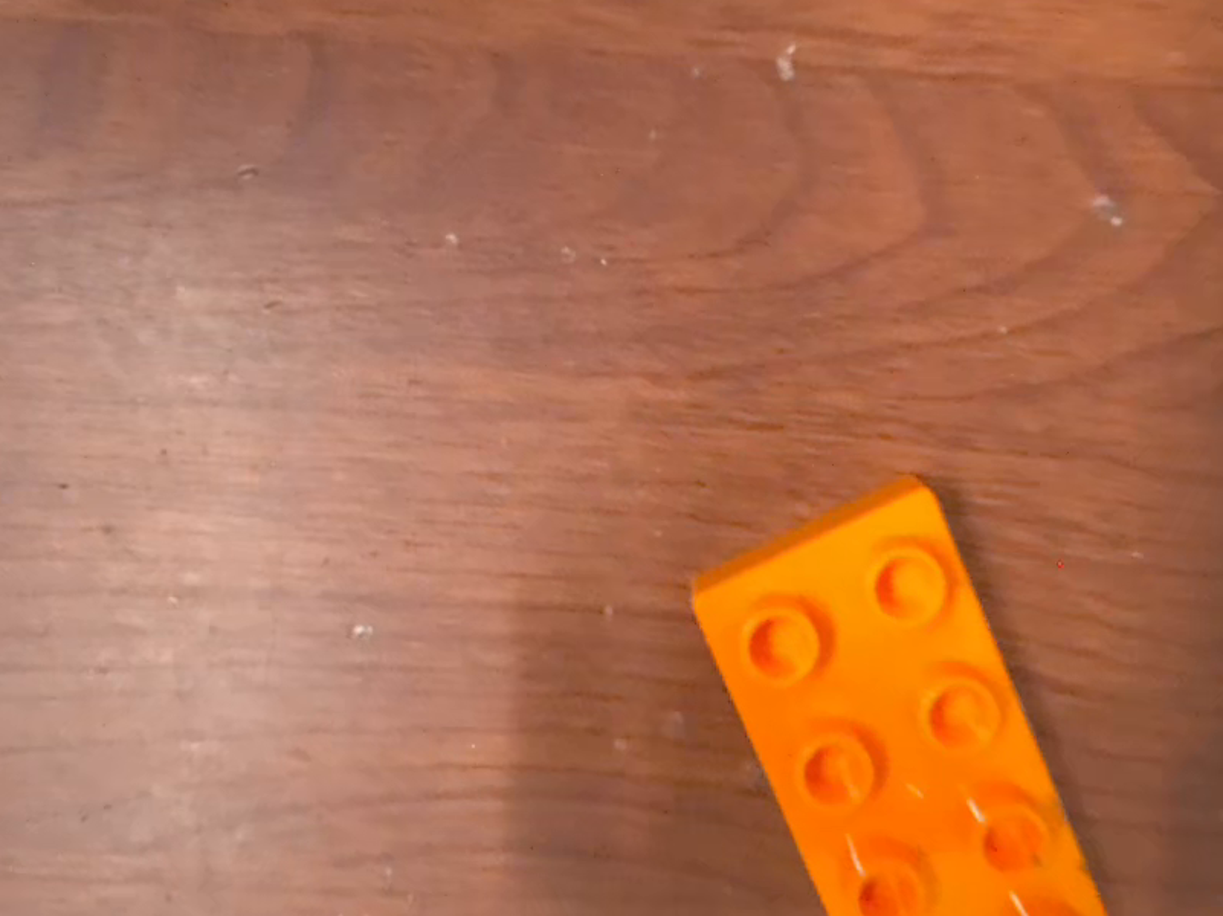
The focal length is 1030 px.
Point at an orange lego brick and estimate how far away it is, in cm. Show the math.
Position in the image: (849, 637)
Opposite edges: (791, 829), (1029, 725)
Size in the image = √((1029 - 791)² + (829 - 725)²) = 260 px
Actual size ≈ 3.1 cm
Distance from the camera = focal length · actual size / size in the image = 1030 · 3.1 / 260 = 12.3 cm
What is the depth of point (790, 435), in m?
0.133
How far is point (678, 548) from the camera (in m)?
0.135
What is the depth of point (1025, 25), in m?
0.128
